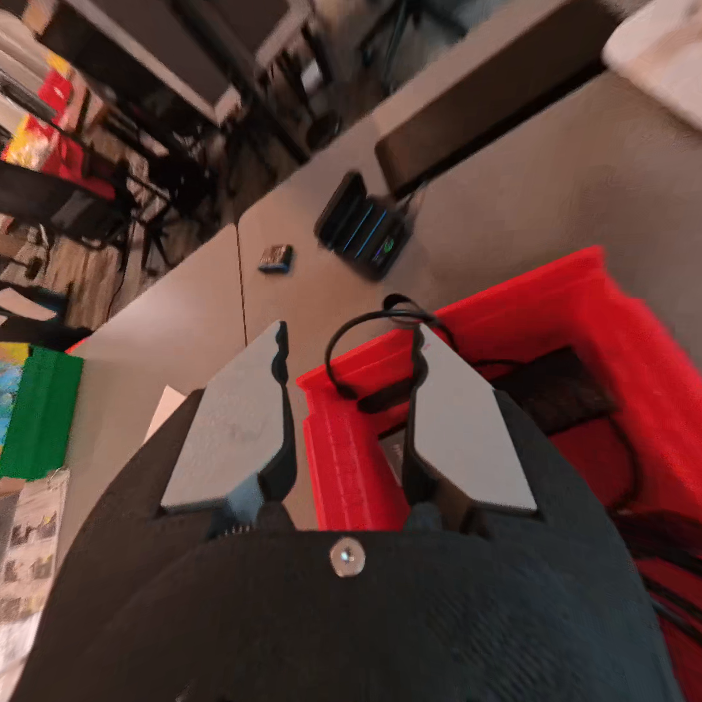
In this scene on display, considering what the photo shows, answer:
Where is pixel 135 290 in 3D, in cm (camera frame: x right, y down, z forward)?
(-186.7, -52.4, 255.2)

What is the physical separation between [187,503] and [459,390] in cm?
7.6

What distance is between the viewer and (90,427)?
63.9 cm

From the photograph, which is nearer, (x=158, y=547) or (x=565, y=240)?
(x=158, y=547)

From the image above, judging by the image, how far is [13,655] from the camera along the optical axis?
57.8 centimetres

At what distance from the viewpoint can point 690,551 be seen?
13.4 cm

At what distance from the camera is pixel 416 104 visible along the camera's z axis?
38.8cm

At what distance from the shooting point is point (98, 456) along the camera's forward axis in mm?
591

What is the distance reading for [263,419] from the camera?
0.265 ft

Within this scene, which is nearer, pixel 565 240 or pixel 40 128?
pixel 565 240

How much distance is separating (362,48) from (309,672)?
231.1 centimetres

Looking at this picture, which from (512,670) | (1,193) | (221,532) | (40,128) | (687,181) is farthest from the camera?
(40,128)

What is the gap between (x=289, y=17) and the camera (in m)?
0.416

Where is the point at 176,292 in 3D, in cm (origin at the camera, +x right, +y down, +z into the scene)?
(-34.7, -11.6, 58.7)

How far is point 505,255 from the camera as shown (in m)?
0.282

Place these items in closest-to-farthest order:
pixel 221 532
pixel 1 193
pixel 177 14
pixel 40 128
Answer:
pixel 221 532, pixel 177 14, pixel 1 193, pixel 40 128

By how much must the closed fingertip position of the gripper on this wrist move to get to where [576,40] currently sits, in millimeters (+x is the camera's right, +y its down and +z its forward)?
(228, -300, 146)

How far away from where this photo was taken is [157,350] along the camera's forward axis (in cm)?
57.2

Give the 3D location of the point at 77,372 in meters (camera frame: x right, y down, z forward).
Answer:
(-0.677, 0.054, 0.729)

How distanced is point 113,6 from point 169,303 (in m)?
0.415

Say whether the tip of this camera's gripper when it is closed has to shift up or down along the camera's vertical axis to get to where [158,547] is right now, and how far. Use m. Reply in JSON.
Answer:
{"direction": "down", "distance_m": 0.051}

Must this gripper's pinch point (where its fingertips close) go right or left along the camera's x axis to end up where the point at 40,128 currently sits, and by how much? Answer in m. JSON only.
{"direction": "left", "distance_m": 1.951}

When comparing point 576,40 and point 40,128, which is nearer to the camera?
point 576,40

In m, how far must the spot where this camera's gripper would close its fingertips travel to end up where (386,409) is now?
0.165

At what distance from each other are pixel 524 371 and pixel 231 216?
2.265 metres

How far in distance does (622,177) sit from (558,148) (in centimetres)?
6.5

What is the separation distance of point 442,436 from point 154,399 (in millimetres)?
599
